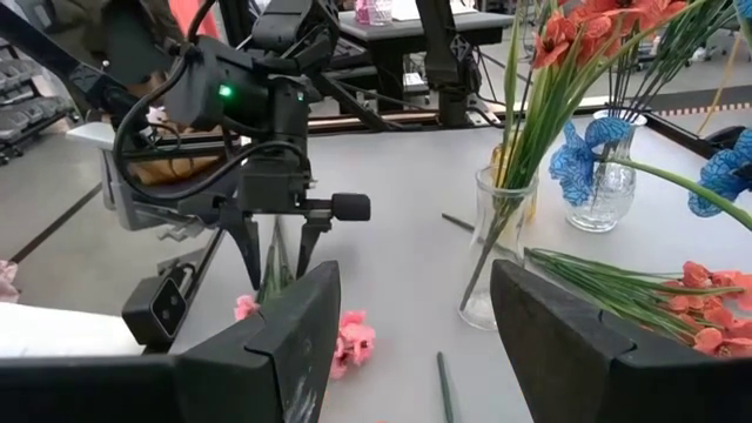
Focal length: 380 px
What's the approach distance from the fingertips to the blue flower seen at (x=572, y=160)? Use a full sentence.
Answer:
The forward offset of the blue flower seen at (x=572, y=160) from the gripper's fingertips along the tool axis is 4.8 centimeters.
Work out how far left or right the blue flower seen at (x=572, y=160) is from the claw. Use a full sentence.
Answer:
In the left-right direction, the blue flower seen at (x=572, y=160) is displaced from the claw by 6.3 centimeters right.
Is the green stem seen at (x=722, y=203) on the left or right of the gripper as seen in the photo? Use a full sentence.
Answer:
In this image, the green stem seen at (x=722, y=203) sits on the gripper's right.
how much further forward from the fingertips to the green stem seen at (x=722, y=203)
Use a full sentence.
Answer:
Along where the gripper points, the separation between its tips and the green stem seen at (x=722, y=203) is 2.9 centimeters.
